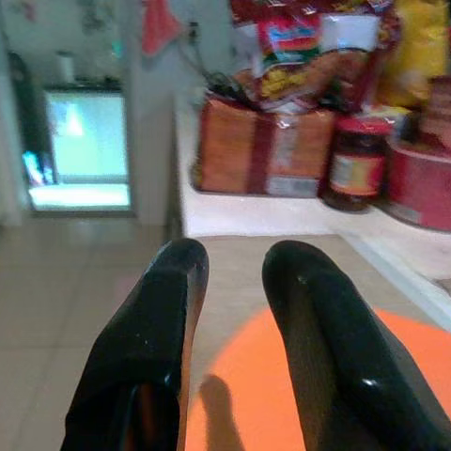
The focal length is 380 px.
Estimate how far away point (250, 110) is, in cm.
47.4
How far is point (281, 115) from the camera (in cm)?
47.2
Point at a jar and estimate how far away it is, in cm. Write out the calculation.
Pixel: (359, 141)
Opposite edges: (347, 210), (366, 117)
Apparent size = sqrt((366 - 347)^2 + (210 - 117)^2) = 95 px
True size: about 11.5 cm
Depth = focal length * true size / apparent size = 380 * 11.5 / 95 = 46.0 cm
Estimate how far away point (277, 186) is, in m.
0.510
